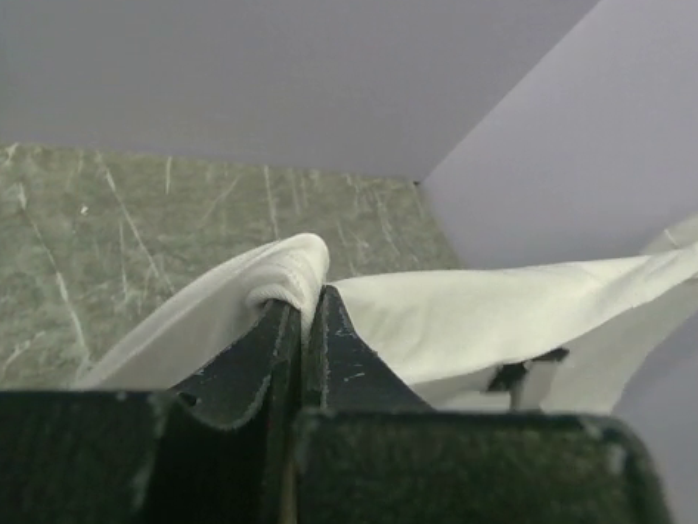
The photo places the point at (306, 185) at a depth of 33.6 inches.
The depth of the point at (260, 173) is 31.8 inches.
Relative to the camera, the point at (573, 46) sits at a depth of 33.9 inches.
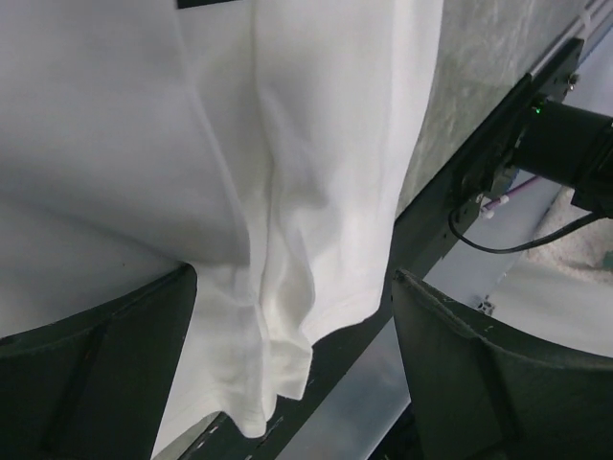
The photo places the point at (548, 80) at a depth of 12.8 inches.
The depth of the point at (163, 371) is 4.7 inches.
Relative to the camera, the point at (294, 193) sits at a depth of 6.8 inches.
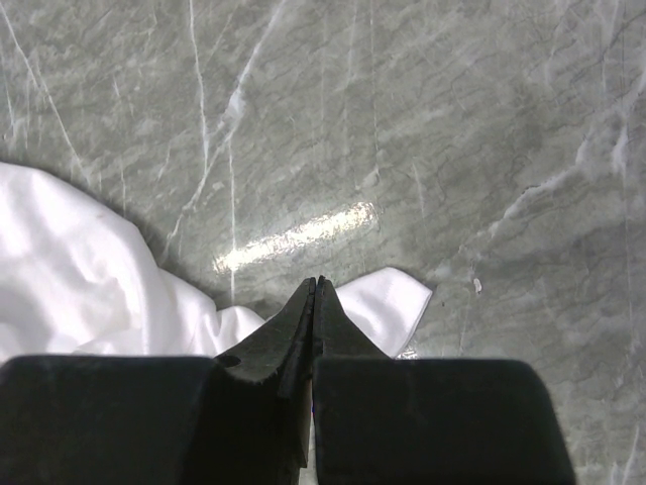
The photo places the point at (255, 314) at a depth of 9.8 inches.
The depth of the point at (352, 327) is 3.8 inches.
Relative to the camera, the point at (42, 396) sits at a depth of 1.3 inches.
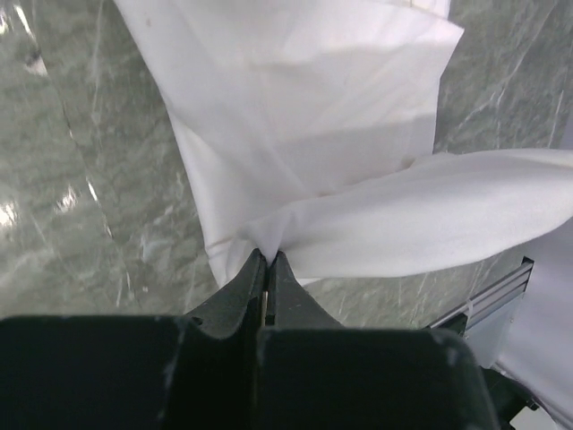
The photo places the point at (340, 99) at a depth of 10.9 inches.
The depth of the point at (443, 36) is 11.6 inches.
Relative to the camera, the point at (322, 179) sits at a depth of 11.5 inches.
